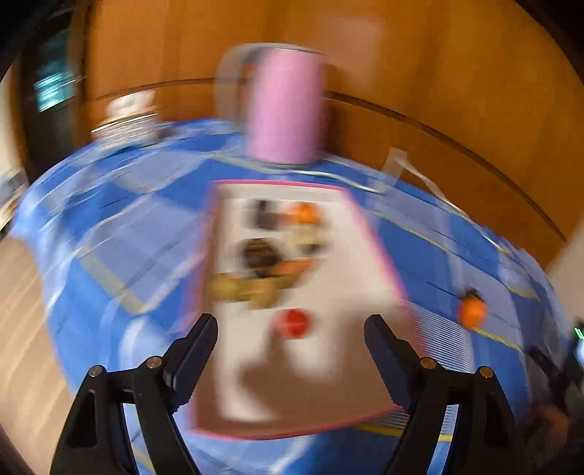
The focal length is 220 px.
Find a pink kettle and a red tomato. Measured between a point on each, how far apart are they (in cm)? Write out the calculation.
Pink kettle: pixel (285, 109), depth ~ 32.6 cm
Red tomato: pixel (294, 323), depth ~ 17.1 cm
Offset across the image ~ 30.1 cm
Depth offset = 32.6 - 17.1 = 15.5 cm
Total distance = sqrt(offset across the image**2 + depth offset**2) = sqrt(30.1**2 + 15.5**2) = 33.9 cm
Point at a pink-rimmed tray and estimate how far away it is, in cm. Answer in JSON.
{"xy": [328, 351], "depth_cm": 18.0}
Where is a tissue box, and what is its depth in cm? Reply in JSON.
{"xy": [126, 124], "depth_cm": 39.6}
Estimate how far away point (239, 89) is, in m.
0.505
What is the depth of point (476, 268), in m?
0.320
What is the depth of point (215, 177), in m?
0.357
